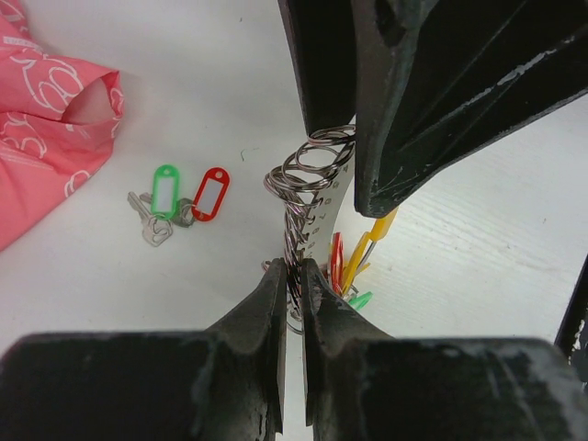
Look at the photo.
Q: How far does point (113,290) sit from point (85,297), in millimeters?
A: 24 millimeters.
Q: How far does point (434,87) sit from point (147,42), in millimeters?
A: 319 millimeters.
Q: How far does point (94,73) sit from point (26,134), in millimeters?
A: 95 millimeters.
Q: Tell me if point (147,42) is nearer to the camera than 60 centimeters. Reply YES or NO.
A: YES.
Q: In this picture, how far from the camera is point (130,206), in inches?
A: 12.2 inches.
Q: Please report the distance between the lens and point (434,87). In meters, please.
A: 0.084 meters.
